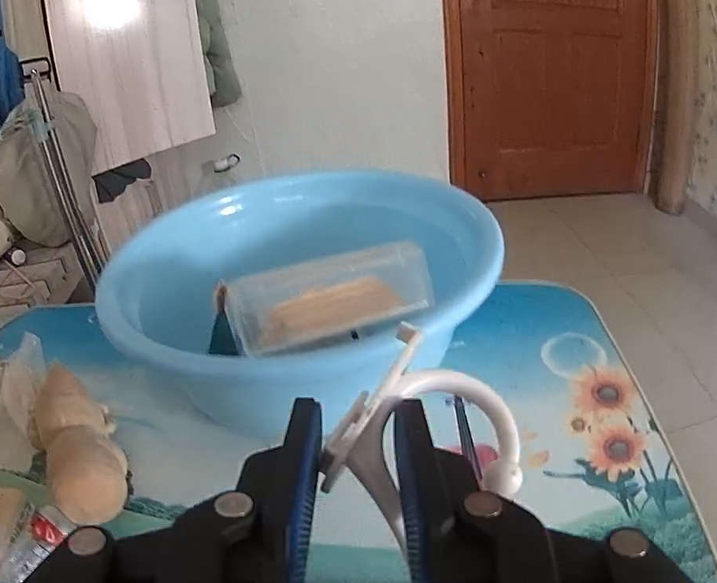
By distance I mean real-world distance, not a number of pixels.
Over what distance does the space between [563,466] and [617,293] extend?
1.205 metres

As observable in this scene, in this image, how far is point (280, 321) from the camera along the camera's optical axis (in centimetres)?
21.4

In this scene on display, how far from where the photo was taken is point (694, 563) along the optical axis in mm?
169

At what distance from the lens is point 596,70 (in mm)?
1514

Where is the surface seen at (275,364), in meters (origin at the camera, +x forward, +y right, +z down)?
(0.191, -0.033, 0.029)

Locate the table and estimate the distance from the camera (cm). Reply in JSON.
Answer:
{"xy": [625, 385], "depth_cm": 28.4}

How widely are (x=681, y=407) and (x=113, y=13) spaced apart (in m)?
1.506

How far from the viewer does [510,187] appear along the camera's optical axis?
1.766m

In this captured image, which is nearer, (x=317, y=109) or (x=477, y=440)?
(x=477, y=440)

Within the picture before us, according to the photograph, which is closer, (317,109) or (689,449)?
(689,449)

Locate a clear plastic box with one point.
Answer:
(333, 298)

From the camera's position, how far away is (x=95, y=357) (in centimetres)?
36.2

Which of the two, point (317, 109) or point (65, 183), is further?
point (317, 109)

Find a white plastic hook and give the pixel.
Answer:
(443,448)

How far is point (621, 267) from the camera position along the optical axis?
1.363 metres

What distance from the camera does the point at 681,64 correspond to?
1.355m

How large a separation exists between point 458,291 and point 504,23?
157.4cm

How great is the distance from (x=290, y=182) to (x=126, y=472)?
0.258 metres

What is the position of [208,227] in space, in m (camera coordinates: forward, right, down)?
(0.369, -0.119, -0.051)

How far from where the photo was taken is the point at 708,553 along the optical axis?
0.559 ft
